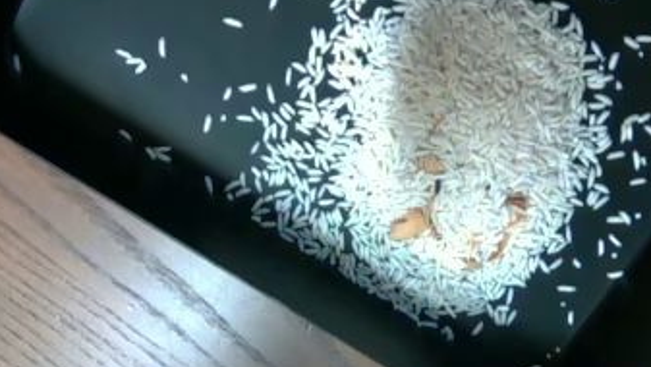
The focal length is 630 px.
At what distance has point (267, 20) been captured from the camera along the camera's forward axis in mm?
236

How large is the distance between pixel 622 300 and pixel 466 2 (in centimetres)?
12.7

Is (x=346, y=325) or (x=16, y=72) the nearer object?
(x=346, y=325)

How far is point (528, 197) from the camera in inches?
9.25

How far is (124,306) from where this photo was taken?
0.845 ft

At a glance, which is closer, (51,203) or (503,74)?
(503,74)

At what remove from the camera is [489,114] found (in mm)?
232

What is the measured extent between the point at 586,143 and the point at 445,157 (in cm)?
5.2

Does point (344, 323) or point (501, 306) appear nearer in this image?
point (344, 323)

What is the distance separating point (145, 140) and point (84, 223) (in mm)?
44

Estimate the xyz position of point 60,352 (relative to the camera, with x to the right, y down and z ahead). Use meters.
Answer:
(-0.113, 0.072, 0.262)

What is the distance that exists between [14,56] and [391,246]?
0.16 m

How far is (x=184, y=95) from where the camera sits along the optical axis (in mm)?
242

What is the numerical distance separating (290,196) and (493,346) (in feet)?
0.33

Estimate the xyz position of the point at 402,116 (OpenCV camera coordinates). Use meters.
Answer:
(0.029, -0.024, 0.235)

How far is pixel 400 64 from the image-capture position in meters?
0.23

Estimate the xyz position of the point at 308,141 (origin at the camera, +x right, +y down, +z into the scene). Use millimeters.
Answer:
(-6, -15, 240)

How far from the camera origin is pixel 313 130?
240 mm

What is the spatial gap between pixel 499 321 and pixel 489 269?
0.02 m

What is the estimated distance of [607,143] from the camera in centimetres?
23.3

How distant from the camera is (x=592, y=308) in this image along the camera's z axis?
24.2cm
